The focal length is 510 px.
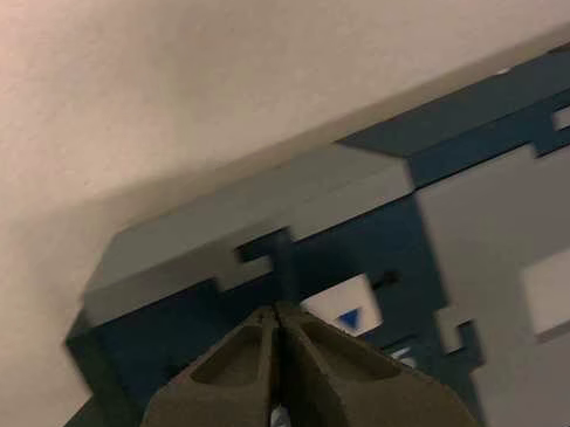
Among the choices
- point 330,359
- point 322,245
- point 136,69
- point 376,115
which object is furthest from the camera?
point 376,115

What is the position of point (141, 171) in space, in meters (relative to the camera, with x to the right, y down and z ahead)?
(-0.063, -0.018, 0.218)

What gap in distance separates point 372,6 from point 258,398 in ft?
0.623

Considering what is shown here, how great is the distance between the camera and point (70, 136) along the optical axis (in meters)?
0.210

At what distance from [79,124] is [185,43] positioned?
0.185 feet

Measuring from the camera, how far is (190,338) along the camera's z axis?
0.472ft

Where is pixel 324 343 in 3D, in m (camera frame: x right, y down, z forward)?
(0.008, 0.028, 0.109)

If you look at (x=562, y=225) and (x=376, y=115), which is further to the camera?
(x=376, y=115)

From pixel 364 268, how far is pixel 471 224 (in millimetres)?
34

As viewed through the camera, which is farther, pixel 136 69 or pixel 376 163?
pixel 136 69

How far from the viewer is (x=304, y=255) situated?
0.479 feet

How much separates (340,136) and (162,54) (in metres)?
0.085

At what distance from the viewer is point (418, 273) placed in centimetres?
15.4

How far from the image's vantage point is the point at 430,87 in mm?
235

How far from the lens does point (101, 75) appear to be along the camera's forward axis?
20.8 cm

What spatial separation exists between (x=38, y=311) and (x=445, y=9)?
0.225 m

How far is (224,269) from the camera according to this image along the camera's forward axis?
14.2cm

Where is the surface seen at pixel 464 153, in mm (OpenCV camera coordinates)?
(51, -17, 150)

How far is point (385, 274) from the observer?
152 mm

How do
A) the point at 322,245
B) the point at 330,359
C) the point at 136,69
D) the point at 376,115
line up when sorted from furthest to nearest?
the point at 376,115 → the point at 136,69 → the point at 322,245 → the point at 330,359

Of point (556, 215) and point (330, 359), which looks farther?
point (556, 215)

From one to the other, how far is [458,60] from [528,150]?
9.6 cm

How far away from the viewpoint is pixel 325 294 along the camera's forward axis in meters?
0.148
